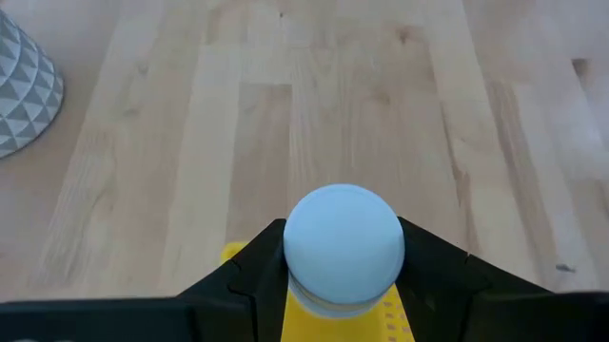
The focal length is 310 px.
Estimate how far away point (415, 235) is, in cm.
8.8
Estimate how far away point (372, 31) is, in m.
0.323
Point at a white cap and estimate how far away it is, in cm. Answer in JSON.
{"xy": [343, 236], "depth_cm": 8.7}
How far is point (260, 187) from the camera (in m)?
0.255
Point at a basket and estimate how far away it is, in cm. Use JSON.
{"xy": [379, 326], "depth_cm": 21.4}
